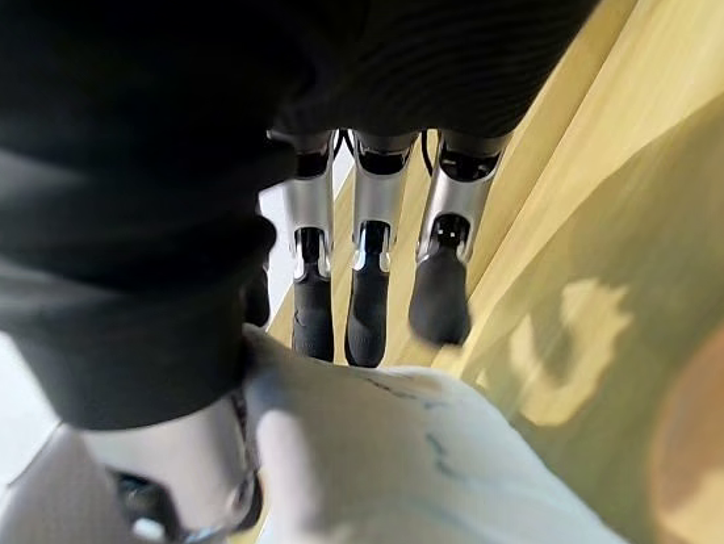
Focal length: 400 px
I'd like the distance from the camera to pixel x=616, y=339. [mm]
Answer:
Approx. 79 mm
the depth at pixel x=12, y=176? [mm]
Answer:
Approx. 37 mm
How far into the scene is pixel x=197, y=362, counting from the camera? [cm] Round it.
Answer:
Approx. 6 cm
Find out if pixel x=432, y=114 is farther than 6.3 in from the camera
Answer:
No
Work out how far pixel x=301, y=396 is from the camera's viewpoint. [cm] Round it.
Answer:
Approx. 6 cm
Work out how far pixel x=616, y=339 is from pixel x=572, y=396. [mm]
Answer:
Approx. 15 mm
